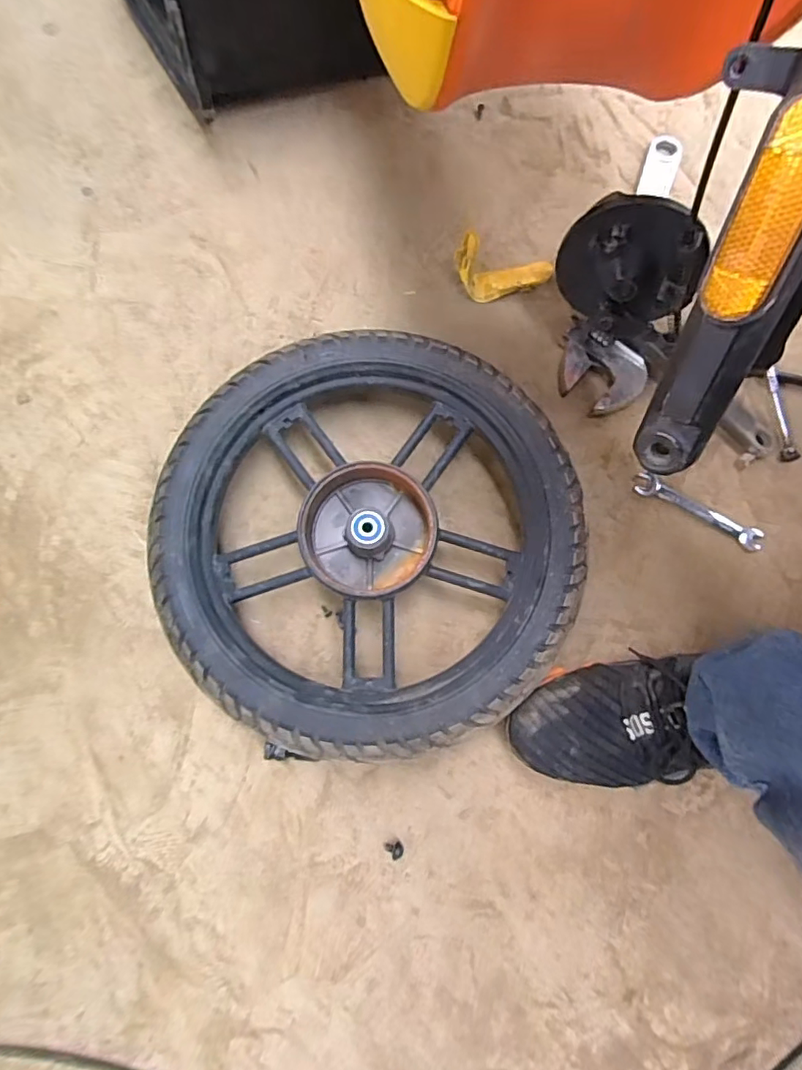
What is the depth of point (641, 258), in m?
0.453
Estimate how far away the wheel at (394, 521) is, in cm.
49.1
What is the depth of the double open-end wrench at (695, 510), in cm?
53.4
